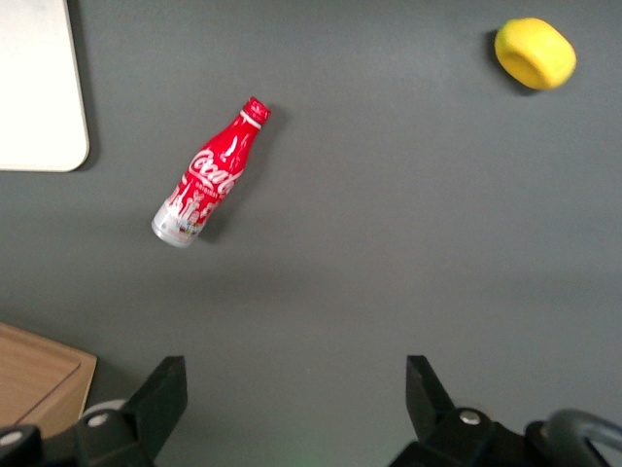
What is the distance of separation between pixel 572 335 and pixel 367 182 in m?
0.347

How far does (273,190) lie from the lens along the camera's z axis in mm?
451

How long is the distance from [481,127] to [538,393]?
381 mm

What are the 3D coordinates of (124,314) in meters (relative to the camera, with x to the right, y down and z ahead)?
(-0.258, 0.109, 0.505)

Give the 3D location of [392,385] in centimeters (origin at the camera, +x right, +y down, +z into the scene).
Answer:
(10.8, 21.3, 52.5)

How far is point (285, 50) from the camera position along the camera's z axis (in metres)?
0.408

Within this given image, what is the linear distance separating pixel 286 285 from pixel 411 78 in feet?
0.946

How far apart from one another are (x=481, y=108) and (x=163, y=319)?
476 mm

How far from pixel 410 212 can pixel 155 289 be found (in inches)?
13.54

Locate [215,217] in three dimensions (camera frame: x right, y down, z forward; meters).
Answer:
(-0.124, -0.020, 0.463)

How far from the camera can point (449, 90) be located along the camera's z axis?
0.414 meters

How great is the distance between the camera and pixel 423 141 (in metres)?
0.430

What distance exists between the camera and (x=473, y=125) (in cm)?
42.3

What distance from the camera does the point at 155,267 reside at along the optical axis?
1.587ft

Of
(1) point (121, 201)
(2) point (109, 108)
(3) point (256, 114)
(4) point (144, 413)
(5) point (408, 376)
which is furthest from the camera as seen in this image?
(1) point (121, 201)

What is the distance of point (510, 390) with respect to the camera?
1.715ft

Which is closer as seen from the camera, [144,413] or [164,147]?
[144,413]

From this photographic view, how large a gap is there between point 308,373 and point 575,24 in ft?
1.702

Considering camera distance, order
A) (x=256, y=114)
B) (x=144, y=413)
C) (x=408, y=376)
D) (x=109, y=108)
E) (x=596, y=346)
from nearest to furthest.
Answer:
(x=144, y=413) → (x=408, y=376) → (x=256, y=114) → (x=109, y=108) → (x=596, y=346)

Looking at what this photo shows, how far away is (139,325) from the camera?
1.668ft

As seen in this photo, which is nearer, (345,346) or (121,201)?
(121,201)

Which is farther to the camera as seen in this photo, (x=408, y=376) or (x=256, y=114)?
(x=256, y=114)

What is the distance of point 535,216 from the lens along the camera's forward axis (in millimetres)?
450
